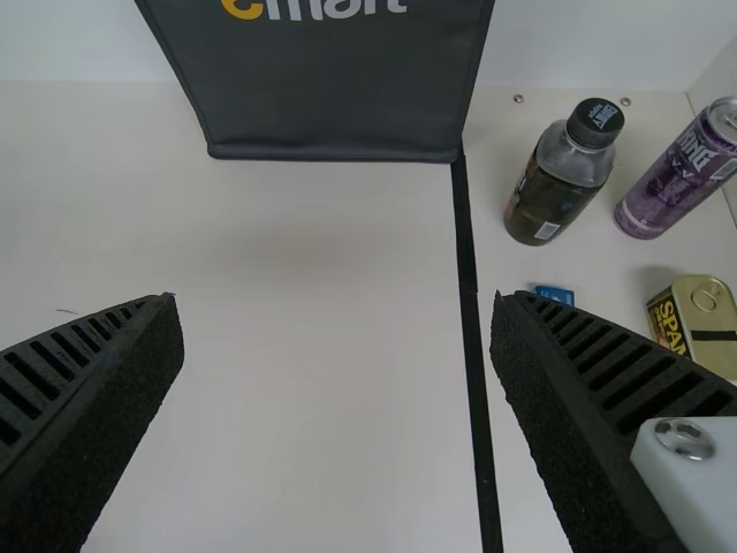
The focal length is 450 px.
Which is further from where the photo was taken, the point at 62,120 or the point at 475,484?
the point at 62,120

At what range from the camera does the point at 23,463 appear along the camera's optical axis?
6.2 cm

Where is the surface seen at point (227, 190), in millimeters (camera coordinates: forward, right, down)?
(523, -164, -99)

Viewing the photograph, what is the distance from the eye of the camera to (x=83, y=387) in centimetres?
7.7

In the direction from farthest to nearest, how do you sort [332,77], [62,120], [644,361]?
1. [62,120]
2. [332,77]
3. [644,361]

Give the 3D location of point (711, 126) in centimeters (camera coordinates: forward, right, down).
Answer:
(37.3, 28.5, -12.5)

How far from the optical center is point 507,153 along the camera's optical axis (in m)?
0.552

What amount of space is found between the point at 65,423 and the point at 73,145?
0.601 metres

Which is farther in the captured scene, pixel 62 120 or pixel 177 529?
pixel 62 120

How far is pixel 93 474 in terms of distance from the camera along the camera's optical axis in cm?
7.5

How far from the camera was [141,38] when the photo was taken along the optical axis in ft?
1.776

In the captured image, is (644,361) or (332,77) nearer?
(644,361)

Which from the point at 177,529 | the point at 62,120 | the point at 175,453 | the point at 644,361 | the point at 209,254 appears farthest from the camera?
the point at 62,120

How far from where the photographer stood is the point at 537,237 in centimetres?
47.1

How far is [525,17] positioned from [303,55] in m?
0.277

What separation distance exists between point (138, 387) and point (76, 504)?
0.024 m

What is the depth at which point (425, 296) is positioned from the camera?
0.470m

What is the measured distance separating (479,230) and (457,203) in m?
0.042

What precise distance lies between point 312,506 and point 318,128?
14.93 inches

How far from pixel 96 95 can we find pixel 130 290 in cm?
29.7

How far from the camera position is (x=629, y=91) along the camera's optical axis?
604mm

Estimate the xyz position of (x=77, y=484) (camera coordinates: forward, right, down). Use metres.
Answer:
(0.070, -0.046, 0.033)

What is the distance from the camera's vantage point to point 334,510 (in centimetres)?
38.5
